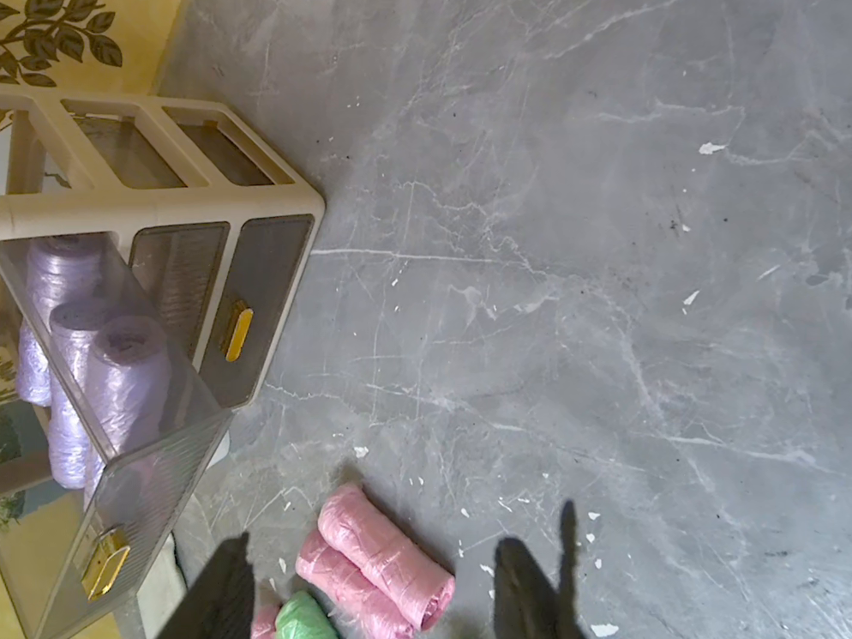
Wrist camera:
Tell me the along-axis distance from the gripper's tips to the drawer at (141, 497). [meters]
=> 0.132 m
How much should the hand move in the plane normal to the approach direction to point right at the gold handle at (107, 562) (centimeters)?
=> 12.5 cm to the left and 17.1 cm down
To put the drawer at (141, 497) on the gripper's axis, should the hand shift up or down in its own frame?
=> down
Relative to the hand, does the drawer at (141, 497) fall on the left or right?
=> left
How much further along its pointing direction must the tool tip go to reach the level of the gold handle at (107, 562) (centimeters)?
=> 12.5 cm
